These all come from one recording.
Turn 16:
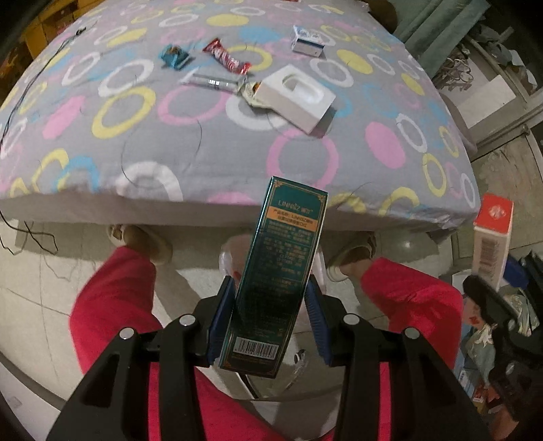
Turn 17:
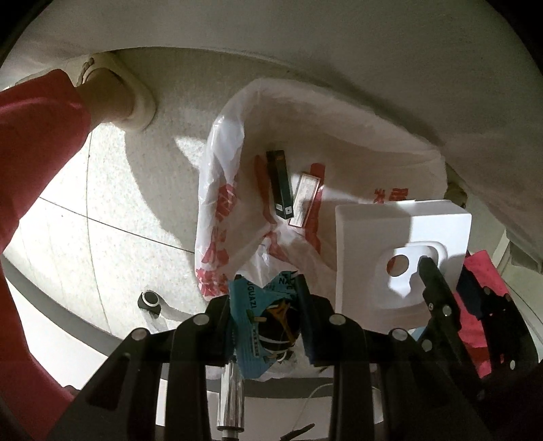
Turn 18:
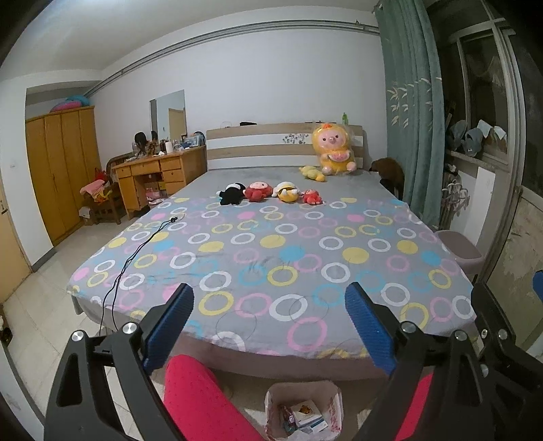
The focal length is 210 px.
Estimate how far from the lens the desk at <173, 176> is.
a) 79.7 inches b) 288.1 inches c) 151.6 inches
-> a
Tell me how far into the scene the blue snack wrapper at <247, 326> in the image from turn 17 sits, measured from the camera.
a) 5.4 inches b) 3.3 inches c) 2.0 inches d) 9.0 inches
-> b
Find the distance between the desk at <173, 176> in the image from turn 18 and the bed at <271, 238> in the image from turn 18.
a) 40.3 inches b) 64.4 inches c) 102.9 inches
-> b
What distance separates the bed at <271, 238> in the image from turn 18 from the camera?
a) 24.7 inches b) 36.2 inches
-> b
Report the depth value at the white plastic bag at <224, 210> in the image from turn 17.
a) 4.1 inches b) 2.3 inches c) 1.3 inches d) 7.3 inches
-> d
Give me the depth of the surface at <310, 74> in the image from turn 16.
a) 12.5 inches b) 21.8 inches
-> a
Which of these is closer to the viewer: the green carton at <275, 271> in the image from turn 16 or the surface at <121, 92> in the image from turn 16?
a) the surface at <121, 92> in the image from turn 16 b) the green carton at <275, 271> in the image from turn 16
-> b
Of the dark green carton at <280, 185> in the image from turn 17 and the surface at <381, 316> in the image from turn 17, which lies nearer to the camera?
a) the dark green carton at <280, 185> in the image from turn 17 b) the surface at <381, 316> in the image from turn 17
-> b
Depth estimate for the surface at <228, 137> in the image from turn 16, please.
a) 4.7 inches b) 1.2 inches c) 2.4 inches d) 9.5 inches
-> d
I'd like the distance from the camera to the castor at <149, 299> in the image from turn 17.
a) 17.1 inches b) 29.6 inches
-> a
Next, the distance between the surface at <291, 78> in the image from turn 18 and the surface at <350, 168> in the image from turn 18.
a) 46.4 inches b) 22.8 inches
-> a
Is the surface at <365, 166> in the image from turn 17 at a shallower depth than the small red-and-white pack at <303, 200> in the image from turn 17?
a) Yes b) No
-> a
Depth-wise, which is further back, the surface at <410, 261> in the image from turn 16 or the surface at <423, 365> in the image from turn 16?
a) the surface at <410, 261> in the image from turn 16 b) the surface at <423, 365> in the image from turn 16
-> a
